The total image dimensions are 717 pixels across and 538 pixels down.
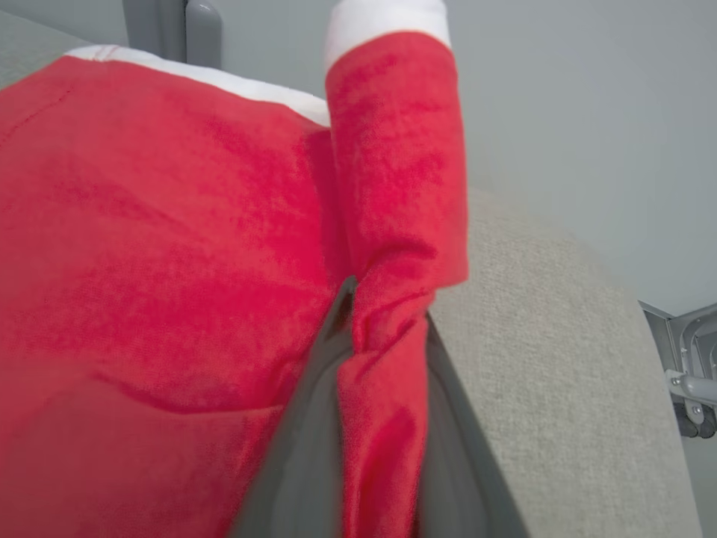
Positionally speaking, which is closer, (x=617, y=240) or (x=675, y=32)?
(x=675, y=32)

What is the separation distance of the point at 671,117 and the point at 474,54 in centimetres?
24.6

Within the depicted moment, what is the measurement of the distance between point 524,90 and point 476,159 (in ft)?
0.369

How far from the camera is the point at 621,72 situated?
362mm

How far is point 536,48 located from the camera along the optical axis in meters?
0.360

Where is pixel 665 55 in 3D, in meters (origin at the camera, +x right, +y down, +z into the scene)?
(0.313, -0.218, 0.337)

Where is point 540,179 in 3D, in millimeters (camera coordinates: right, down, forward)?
(258, -128, 499)

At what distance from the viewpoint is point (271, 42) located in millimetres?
411

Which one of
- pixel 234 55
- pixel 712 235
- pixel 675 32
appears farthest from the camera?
pixel 712 235

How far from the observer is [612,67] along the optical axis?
1.176 feet

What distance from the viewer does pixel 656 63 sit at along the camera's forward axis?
34.5 centimetres

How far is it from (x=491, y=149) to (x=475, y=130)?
0.127 feet

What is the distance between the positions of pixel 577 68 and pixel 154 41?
0.479 meters

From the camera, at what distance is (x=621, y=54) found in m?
0.346

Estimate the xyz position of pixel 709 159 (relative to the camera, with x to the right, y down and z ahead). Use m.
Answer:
(0.447, -0.140, 0.419)

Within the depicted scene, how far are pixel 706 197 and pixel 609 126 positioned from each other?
0.686 ft

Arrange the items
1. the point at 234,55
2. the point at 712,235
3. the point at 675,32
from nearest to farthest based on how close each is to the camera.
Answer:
1. the point at 675,32
2. the point at 234,55
3. the point at 712,235

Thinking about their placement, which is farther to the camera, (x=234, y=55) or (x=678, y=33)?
(x=234, y=55)

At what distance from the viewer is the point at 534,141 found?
45.4 centimetres

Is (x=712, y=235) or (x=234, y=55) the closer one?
(x=234, y=55)

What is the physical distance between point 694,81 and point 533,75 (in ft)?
0.556

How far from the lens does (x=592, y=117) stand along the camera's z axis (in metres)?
0.410

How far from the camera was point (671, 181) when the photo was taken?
0.460m
